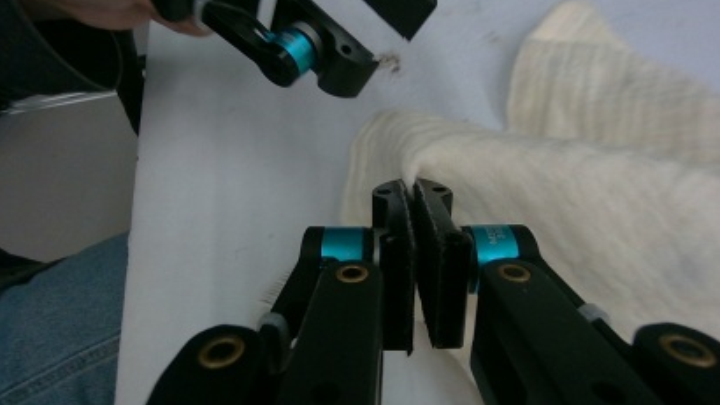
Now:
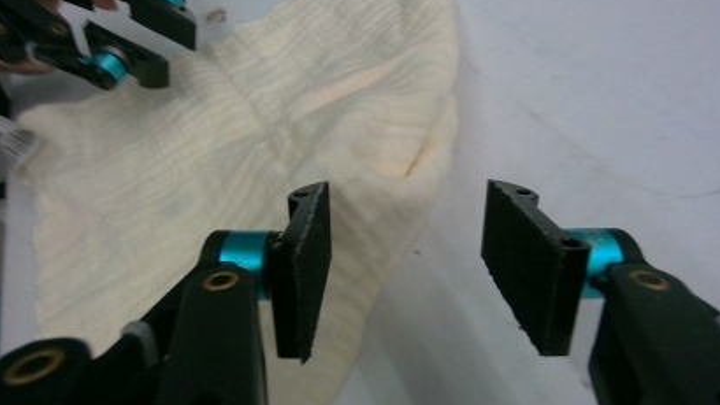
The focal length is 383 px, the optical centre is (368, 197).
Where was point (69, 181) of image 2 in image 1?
[203, 223]
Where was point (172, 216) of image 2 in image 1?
hidden
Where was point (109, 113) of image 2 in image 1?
[255, 147]
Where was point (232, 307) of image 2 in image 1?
on the gripper
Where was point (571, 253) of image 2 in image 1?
on the gripper
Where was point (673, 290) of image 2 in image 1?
on the gripper
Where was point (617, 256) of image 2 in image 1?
on the gripper
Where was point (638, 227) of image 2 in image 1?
out of view
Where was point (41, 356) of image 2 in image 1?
on the gripper
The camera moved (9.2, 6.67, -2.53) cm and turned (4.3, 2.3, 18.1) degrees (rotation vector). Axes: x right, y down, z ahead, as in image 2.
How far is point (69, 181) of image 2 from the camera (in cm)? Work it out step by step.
Match in image 1: (203, 223)
Lens distortion: small
Corrected for the turn = (203, 223) rotated by (-4.3, -2.3, -18.1) degrees = (204, 307)
Parallax in x = 204 - 69 = 135 px
Pixels from centre = 204 - 368 = -164 px
Depth = (focal length * move right - pixels from centre * move ahead) / parallax = (383 * 9.2 - (-164) * (-2.53)) / 135 = (3523.6 - 414.92) / 135 = 3108.68 / 135 = 23.0 cm
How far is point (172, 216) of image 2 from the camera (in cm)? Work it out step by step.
Match in image 1: hidden, so can't triangulate
Depth by eye: about 19.0 cm
